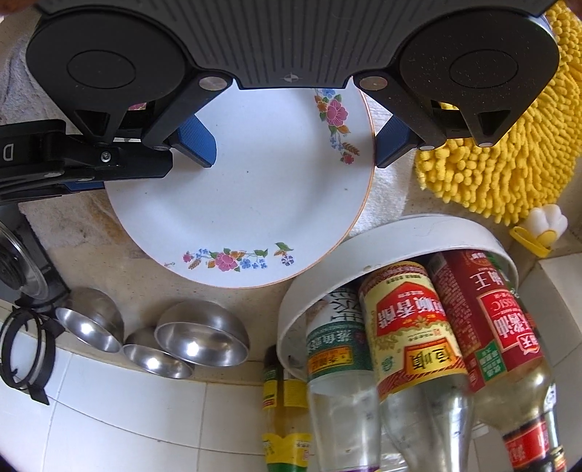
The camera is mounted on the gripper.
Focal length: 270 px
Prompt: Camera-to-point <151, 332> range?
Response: 32.6 cm

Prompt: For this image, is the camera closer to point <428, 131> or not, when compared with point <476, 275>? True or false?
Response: true

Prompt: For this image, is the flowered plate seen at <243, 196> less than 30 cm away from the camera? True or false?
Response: true

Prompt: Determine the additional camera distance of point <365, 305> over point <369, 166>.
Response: 6.4 cm

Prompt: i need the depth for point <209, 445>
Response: 30.2 cm

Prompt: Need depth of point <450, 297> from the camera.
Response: 18.0 cm

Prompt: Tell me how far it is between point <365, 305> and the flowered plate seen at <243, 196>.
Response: 12.7 cm

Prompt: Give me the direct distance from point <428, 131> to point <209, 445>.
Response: 46.5 cm

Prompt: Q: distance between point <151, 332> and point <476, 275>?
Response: 38.9 cm

